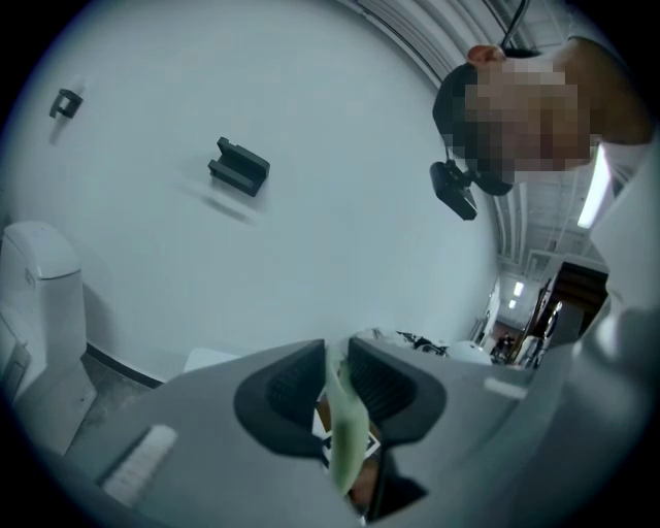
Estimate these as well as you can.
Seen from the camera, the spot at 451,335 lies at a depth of 163.8 centimetres.
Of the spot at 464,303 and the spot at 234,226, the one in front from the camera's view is the spot at 234,226.
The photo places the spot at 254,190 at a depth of 45.3 centimetres.
